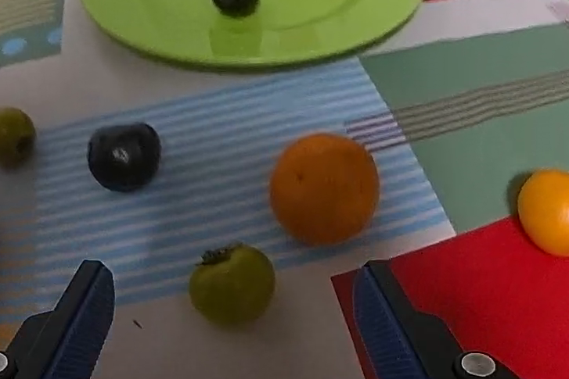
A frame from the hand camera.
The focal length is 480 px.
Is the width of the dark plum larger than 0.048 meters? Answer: nope
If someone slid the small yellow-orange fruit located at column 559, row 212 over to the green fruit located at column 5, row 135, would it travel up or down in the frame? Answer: up
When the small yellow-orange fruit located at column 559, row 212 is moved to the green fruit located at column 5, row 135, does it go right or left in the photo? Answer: left
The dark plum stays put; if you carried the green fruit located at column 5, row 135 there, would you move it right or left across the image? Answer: right
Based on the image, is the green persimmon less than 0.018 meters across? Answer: nope
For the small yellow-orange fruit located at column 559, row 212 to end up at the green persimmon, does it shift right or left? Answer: left
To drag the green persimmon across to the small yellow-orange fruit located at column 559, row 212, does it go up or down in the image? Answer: up
